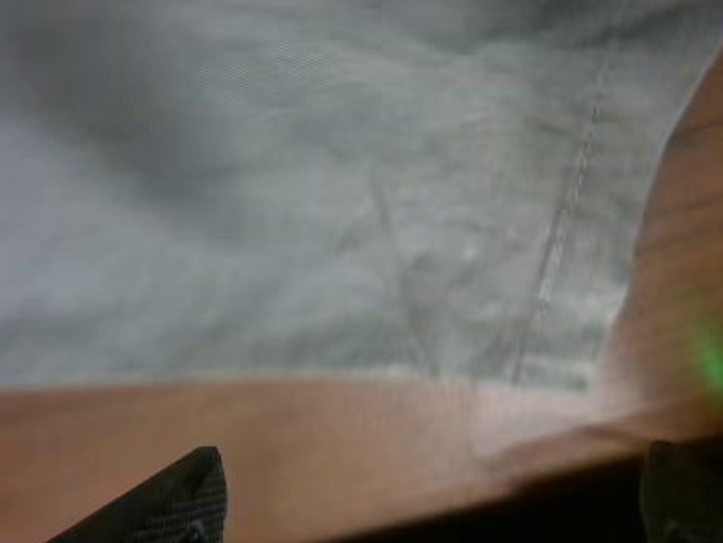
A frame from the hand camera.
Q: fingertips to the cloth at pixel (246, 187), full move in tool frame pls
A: 35 millimetres left, 47 millimetres up and 30 millimetres forward, relative to the hand.
